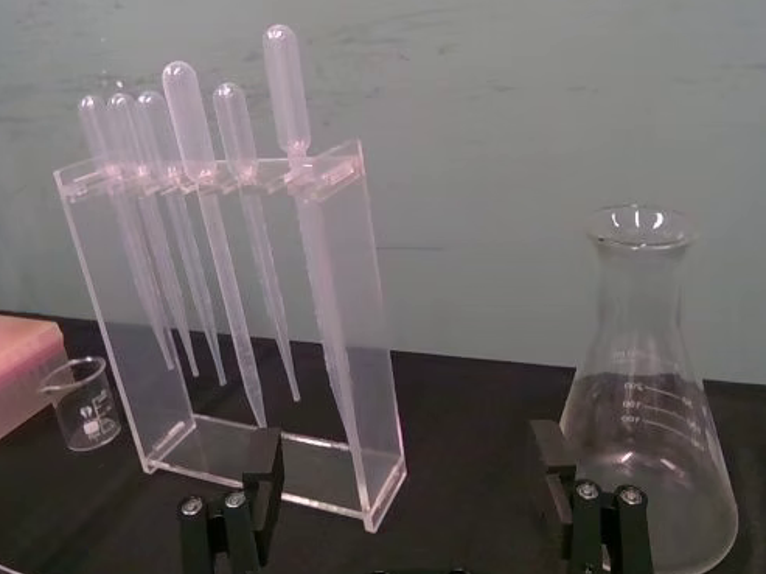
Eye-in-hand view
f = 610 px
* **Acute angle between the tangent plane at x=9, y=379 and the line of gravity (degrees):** 0
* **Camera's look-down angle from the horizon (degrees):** 26
